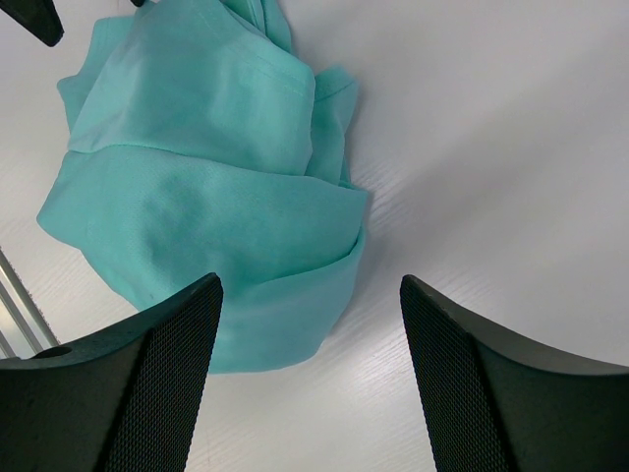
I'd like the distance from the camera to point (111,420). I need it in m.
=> Looks like 0.070 metres.
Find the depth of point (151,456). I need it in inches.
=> Estimated at 3.4 inches.
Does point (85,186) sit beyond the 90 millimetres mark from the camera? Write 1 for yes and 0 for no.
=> 1
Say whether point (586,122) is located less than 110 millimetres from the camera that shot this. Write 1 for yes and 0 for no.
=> 0
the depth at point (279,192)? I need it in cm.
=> Looks like 19.7 centimetres.
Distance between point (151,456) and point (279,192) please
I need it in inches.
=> Close to 5.2 inches.
